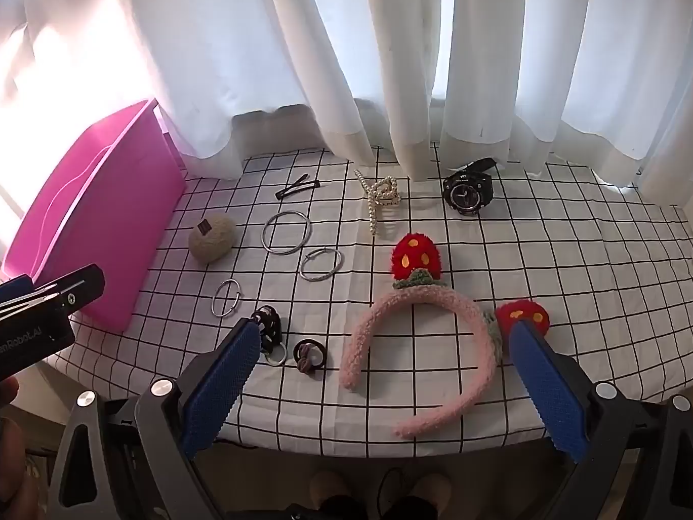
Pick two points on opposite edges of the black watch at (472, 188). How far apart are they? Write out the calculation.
Actual span ≈ 6.9 cm
Edges: (448, 205), (491, 176)
Span in pixels = √((491 − 448)² + (205 − 176)²) = 52 px
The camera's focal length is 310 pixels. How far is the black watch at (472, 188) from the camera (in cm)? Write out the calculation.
Depth = focal length × actual span / span in pixels = 310 × 6.9 / 52 = 41.1 cm
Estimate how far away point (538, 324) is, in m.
0.291
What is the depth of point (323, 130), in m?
0.434
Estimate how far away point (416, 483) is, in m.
0.773
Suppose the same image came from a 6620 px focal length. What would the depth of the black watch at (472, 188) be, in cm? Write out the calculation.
Depth = focal length × actual span / span in pixels = 6620 × 6.9 / 52 = 878.4 cm
